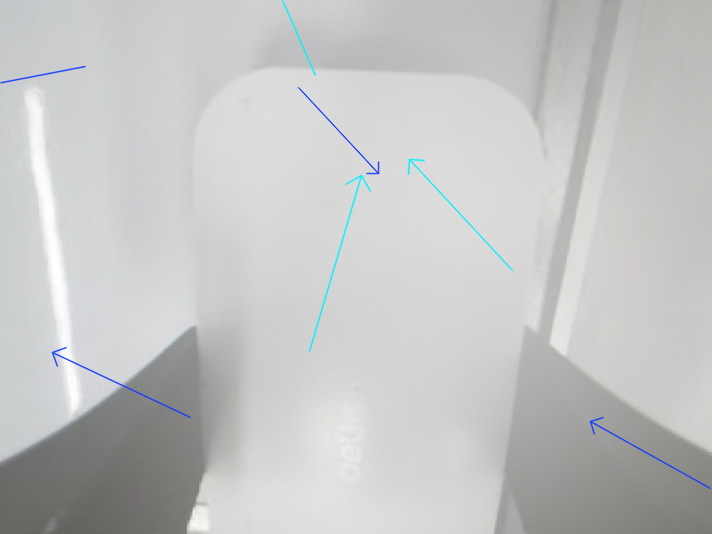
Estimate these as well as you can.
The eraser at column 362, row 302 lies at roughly 0.101 m from the camera.
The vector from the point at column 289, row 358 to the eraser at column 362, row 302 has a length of 0.018 m.
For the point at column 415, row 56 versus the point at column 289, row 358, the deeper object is the point at column 415, row 56.
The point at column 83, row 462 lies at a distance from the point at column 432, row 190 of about 0.066 m.
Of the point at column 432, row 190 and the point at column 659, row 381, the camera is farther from the point at column 659, row 381.
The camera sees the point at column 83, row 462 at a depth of 0.070 m.
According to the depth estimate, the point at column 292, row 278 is 0.100 m from the camera.
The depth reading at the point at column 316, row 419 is 0.107 m.
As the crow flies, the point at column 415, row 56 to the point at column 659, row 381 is 0.112 m.
